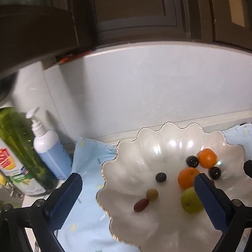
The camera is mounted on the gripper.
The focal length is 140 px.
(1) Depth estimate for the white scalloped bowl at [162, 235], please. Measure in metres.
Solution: 0.158m
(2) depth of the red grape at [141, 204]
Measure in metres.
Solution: 0.208m
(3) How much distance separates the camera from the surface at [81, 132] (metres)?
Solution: 0.313m
